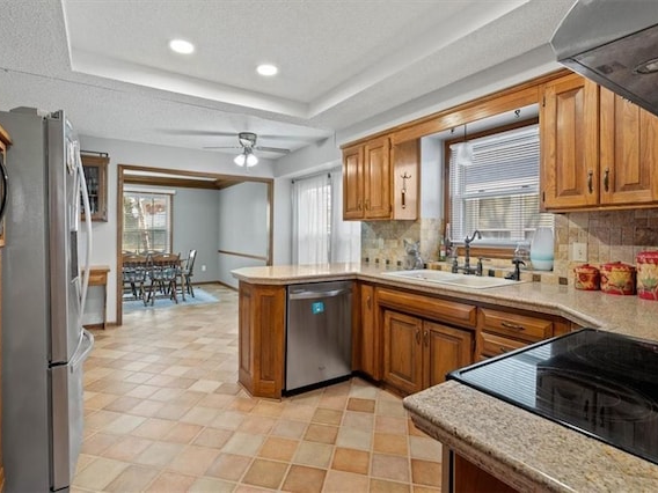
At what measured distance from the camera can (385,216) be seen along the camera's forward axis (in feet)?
11.1

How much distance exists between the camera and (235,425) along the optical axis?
93.9 inches

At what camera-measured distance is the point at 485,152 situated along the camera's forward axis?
318 cm

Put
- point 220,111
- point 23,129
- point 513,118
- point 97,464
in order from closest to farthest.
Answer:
point 23,129
point 97,464
point 513,118
point 220,111

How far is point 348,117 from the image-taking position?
355 cm

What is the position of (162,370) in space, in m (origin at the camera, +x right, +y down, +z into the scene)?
(-1.47, 1.10, 3.31)

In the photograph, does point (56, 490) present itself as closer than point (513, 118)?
Yes

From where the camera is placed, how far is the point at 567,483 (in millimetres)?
521

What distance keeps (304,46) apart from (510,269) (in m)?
2.12

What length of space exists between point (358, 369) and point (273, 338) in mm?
824

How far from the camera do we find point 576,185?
2139mm

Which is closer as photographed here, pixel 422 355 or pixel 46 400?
pixel 46 400

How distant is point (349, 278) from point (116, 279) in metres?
3.40

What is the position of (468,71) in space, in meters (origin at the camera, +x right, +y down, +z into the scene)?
(0.93, -1.17, 2.56)

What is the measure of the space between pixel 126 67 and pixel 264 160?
3291mm

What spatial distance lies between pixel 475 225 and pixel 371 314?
121cm

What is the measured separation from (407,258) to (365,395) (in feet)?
4.14

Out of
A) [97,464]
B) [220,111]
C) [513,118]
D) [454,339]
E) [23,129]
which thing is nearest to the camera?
[23,129]

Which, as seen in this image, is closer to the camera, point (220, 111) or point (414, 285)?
point (414, 285)

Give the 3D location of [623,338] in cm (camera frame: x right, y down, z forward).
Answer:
(94, 29, 124)

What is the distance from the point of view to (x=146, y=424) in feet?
7.80

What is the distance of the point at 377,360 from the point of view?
2941mm

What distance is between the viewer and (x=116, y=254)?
15.8 ft
